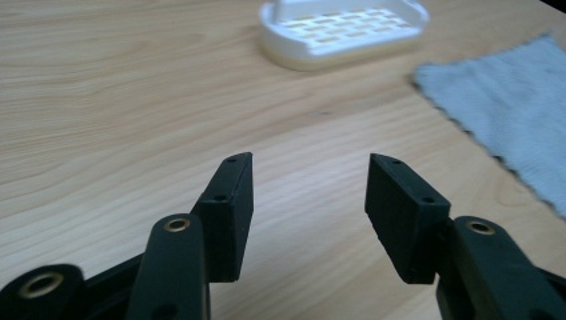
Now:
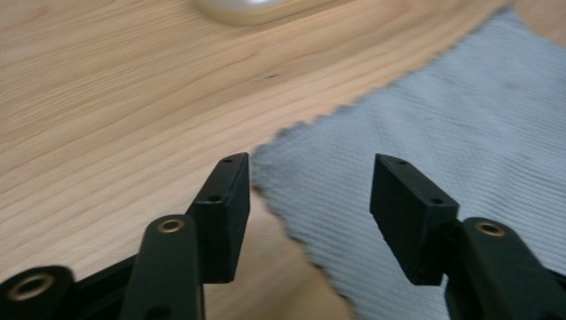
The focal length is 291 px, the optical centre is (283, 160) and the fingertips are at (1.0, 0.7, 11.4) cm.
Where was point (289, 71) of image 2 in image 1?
[338, 110]
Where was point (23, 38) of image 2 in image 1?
[130, 64]
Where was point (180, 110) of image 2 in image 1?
[253, 132]
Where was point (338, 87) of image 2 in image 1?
[377, 127]
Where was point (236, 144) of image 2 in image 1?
[296, 165]
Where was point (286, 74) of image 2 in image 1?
[336, 112]
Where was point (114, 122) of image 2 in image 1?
[200, 136]
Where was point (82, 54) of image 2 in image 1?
[174, 80]
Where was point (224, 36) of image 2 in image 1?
[286, 77]
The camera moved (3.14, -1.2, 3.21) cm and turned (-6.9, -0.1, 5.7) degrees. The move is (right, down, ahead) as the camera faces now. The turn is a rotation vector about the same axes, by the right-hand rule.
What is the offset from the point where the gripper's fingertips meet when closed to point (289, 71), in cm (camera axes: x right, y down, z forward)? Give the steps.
In image 1: (338, 110)
Lens distortion: small
Without the rotation = (338, 110) rotated by (6.9, 0.1, -5.7) degrees = (333, 68)
Shift in x = 333 - 289 = 44 px
Pixels from centre = 333 - 283 = 50 px
Depth = (focal length * move right - pixels from centre * move ahead) / shift = (291 * 3.14 - 50 * 3.21) / 44 = (913.74 - 160.5) / 44 = 753.24 / 44 = 17.1 cm
Right of the camera = (x - centre x) * depth / focal length = (289 - 283) * 17.1 / 291 = 0.4 cm
Down from the camera = (y - centre y) * depth / focal length = (71 - 160) * 17.1 / 291 = -5.2 cm
Offset = (right, down, depth) - fingertips = (0.4, -5.2, 17.1) - (1.0, 0.7, 11.4) = (-0.6, -5.9, 5.7) cm
Between the fingers? no
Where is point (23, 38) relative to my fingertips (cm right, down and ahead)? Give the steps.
In image 1: (130, 64)
Lens distortion: small
Without the rotation = (130, 64) rotated by (6.9, 0.1, -5.7) degrees = (113, 40)
Shift in x = 113 - 23 = 90 px
Pixels from centre = 113 - 283 = -170 px
Depth = (focal length * move right - pixels from centre * move ahead) / shift = (291 * 3.14 - (-170) * 3.21) / 90 = (913.74 - (-545.7)) / 90 = 1459.44 / 90 = 16.2 cm
Right of the camera ≈ -14.6 cm
Down from the camera ≈ -6.9 cm
Offset = (right, down, depth) - fingertips = (-14.6, -6.9, 16.2) - (1.0, 0.7, 11.4) = (-15.6, -7.6, 4.8) cm
Between the fingers? no
